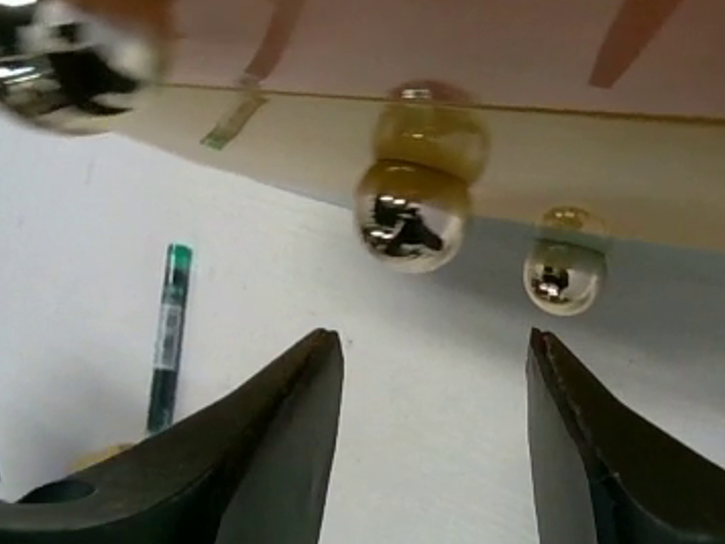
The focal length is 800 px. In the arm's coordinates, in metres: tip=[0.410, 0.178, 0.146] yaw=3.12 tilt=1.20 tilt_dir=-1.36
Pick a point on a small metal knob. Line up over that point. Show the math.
Small metal knob: pixel (410, 208)
Spot straight below the gripper: (654, 399)
Offset right in the picture ≈ 0.001 m
Offset up in the picture ≈ 0.025 m
Picture right, in the arm's axes = (cos(yaw), sin(yaw)) = (cos(3.12), sin(3.12)) = (-1.000, 0.022)
Picture up, in the arm's axes = (-sin(yaw), cos(yaw)) = (-0.022, -1.000)
Move = offset right * picture right + offset up * picture up = 0.001 * (-1.000, 0.022) + 0.025 * (-0.022, -1.000) = (-0.002, -0.025) m
New position = tip + move = (0.410, 0.178) + (-0.002, -0.025) = (0.408, 0.153) m
Length of the move = sqrt((-0.002)^2 + (-0.025)^2) = 0.025 m
Lined up before moving (within 0.02 m)? 0.025 >= 0.02, so no
